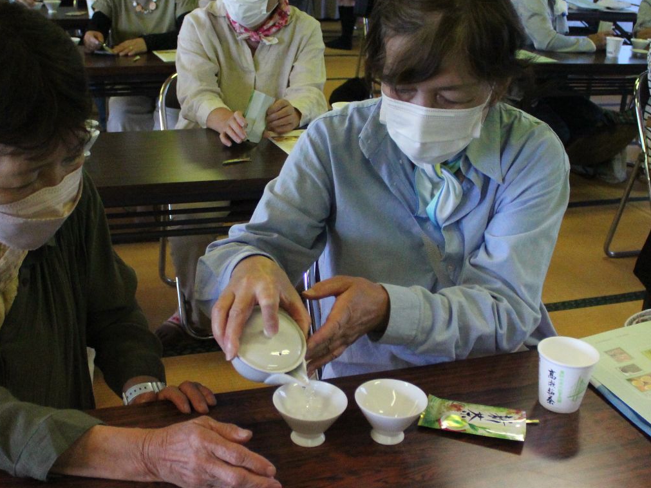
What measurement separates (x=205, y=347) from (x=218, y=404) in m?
1.67

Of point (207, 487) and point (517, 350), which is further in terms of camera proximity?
point (517, 350)

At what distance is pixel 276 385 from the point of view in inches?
44.2

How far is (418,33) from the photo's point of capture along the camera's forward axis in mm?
1165

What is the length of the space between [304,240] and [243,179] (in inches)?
28.6

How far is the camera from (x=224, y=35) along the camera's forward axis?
2799mm

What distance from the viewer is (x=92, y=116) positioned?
3.46ft

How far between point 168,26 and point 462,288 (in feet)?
10.3

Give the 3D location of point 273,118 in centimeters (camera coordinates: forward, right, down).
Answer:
(249, -16, -40)

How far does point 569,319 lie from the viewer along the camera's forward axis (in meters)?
3.07

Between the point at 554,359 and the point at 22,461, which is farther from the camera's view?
the point at 554,359

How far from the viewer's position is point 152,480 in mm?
930

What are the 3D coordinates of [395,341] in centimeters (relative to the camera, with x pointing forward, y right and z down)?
(118, 10, 14)

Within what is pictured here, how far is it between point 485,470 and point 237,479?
31cm

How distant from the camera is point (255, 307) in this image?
3.62 ft

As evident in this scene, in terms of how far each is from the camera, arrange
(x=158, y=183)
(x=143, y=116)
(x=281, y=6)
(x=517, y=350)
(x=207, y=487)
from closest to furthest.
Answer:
(x=207, y=487) → (x=517, y=350) → (x=158, y=183) → (x=281, y=6) → (x=143, y=116)

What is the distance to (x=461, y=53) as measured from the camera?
1.17 meters

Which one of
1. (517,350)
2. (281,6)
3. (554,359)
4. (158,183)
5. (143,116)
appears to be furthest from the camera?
(143,116)

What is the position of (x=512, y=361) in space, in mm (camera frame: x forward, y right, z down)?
(1243, 293, 184)

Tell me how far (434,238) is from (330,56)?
616 centimetres

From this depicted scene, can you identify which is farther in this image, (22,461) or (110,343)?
(110,343)

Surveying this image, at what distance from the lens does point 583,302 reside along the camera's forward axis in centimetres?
321

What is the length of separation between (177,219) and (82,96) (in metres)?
1.56
